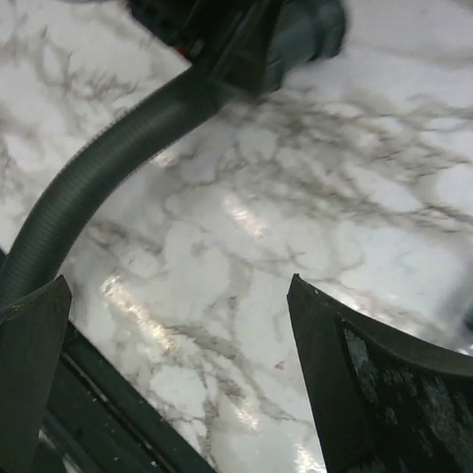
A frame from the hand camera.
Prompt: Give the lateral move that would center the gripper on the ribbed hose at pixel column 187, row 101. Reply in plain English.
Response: Just about 0.3 centimetres right.

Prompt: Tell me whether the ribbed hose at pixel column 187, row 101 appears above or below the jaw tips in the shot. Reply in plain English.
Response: The ribbed hose at pixel column 187, row 101 appears above the jaw tips in the shot.

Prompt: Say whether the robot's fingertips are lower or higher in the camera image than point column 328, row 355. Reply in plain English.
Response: In the camera image, the robot's fingertips appear higher than point column 328, row 355.

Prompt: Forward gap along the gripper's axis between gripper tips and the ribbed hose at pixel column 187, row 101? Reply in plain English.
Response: Approx. 21.3 centimetres.

